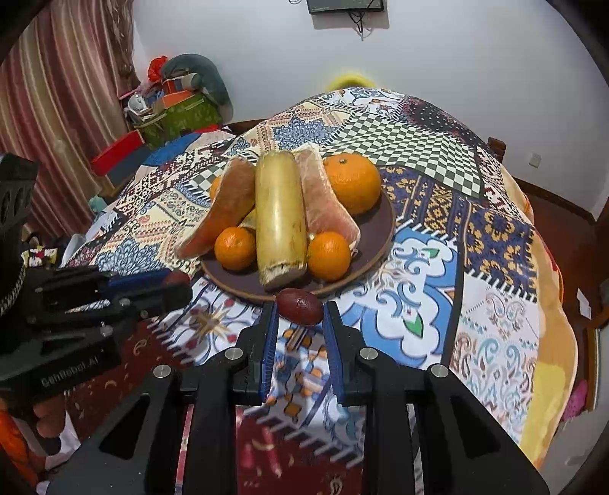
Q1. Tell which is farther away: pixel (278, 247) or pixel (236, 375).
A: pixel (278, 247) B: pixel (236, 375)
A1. A: pixel (278, 247)

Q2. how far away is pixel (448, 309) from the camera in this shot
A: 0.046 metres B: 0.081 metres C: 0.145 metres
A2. C: 0.145 metres

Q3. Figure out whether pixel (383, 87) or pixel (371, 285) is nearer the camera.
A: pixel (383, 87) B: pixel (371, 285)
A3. B: pixel (371, 285)

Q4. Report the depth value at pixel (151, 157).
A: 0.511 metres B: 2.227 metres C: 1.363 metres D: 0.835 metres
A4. D: 0.835 metres

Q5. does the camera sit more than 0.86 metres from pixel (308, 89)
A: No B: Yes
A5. B: Yes

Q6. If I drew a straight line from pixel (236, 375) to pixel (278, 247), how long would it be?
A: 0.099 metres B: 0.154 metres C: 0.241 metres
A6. A: 0.099 metres

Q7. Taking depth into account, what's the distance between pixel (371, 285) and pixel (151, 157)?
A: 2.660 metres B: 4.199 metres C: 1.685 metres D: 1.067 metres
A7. D: 1.067 metres

